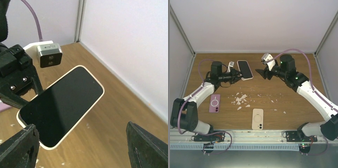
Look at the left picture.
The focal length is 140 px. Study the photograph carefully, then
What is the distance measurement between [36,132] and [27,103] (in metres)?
0.11

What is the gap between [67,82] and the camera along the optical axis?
0.782 ft

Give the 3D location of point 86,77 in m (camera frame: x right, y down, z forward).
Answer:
(0.004, -0.012, 0.261)

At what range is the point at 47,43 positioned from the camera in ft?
0.79

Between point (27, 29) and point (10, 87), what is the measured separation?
0.55 metres

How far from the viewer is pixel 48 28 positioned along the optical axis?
70.6cm

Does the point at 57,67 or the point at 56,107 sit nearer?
the point at 56,107

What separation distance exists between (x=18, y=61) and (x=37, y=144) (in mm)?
142

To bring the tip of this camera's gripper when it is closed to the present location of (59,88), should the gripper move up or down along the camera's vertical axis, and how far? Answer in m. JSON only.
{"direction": "up", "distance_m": 0.027}

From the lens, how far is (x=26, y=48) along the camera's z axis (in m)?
0.22

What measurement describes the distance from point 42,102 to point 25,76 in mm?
47

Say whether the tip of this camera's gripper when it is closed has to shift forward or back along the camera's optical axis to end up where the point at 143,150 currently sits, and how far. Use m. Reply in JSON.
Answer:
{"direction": "back", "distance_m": 0.023}

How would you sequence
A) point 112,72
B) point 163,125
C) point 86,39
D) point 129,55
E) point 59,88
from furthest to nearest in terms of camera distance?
1. point 86,39
2. point 112,72
3. point 129,55
4. point 163,125
5. point 59,88

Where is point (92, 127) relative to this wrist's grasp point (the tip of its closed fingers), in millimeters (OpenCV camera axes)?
(27, 108, 347)

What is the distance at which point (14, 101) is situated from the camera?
19.3 centimetres

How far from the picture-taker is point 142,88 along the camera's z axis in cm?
58.2

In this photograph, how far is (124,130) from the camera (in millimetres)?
452

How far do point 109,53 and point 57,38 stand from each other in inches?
12.27

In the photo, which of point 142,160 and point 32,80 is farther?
point 32,80

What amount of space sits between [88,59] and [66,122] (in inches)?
21.15

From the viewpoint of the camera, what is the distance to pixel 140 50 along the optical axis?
53.5 centimetres

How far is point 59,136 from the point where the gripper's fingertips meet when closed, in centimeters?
11.1

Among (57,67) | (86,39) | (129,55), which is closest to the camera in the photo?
(129,55)

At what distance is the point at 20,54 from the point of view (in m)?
0.20

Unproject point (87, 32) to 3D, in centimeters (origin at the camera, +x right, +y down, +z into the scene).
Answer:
(1.6, -28.8, 77.0)

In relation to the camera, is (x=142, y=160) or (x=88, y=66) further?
(x=88, y=66)

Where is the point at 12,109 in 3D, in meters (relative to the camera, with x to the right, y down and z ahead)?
(-0.234, 0.084, 0.442)
